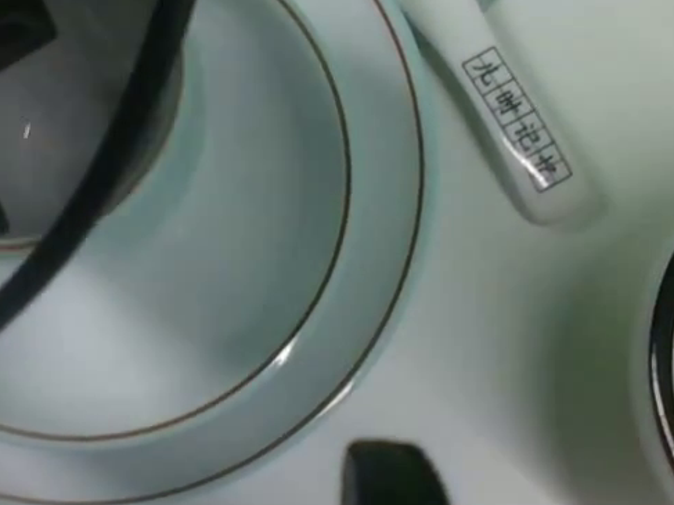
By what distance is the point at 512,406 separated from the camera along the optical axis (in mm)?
342

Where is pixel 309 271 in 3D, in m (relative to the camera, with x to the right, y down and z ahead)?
(-0.007, 0.005, 0.326)

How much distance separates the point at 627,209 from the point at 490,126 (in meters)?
0.045

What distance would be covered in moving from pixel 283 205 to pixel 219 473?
0.234 feet

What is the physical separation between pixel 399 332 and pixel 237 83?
8.0cm

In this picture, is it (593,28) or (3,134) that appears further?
(593,28)

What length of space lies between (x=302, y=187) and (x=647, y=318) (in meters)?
0.091

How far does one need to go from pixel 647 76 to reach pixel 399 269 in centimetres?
9.4

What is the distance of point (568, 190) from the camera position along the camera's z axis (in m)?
0.348

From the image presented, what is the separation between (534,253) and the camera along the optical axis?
0.349m

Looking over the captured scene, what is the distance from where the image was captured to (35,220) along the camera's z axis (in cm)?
29.4

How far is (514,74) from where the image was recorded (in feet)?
1.137

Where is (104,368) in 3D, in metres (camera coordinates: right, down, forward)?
(-0.059, 0.030, 0.319)

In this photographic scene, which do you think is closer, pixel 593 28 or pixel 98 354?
pixel 98 354

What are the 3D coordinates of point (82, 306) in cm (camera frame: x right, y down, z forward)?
(-6.6, 1.4, 32.4)

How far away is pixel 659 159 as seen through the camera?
35.8 centimetres

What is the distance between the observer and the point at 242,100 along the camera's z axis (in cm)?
33.5

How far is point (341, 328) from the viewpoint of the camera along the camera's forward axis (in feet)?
1.058

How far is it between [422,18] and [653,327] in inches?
4.07

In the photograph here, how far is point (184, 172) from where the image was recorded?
1.094ft

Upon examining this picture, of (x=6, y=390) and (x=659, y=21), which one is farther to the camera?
(x=659, y=21)
